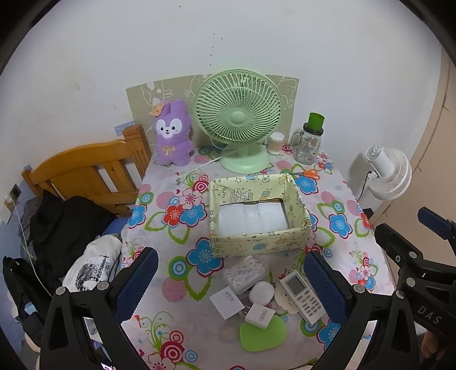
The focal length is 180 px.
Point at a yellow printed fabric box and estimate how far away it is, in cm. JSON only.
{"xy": [256, 243], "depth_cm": 32.7}
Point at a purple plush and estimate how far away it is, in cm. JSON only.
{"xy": [171, 134], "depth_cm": 51.2}
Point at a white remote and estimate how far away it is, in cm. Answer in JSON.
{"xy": [302, 296], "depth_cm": 28.7}
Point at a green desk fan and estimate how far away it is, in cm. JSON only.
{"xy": [239, 119], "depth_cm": 37.2}
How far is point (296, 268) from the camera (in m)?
0.35
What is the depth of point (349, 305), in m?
0.06
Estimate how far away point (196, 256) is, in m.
0.38
